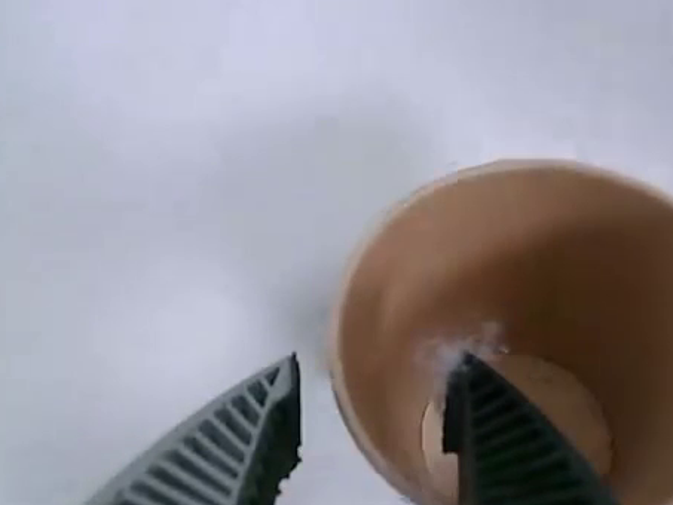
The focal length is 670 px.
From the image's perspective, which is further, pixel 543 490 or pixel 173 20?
pixel 173 20

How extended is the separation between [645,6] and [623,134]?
35 millimetres

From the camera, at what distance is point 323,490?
219 millimetres

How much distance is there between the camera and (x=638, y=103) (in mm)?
190

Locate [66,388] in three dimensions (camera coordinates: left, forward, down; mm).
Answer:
(92, 228, 46)

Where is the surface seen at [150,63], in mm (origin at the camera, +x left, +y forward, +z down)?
(58, 210, -59)

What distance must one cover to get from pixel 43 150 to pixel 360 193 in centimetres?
10.4

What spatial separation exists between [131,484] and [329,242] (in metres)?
0.12

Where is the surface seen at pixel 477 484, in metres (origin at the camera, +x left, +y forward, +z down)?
(-0.021, 0.098, 0.034)

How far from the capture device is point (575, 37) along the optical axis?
190 millimetres

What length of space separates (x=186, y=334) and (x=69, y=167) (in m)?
0.07

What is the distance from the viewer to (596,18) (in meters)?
0.19

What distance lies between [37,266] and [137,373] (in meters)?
0.05

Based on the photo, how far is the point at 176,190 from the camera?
8.41 inches

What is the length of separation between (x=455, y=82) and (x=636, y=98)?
51 mm

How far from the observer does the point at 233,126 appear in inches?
8.20

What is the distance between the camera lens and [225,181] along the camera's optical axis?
21.1 cm

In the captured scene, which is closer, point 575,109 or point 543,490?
point 543,490

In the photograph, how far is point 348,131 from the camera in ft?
0.67

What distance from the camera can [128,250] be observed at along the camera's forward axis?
0.22 m

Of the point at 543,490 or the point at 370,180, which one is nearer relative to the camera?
the point at 543,490
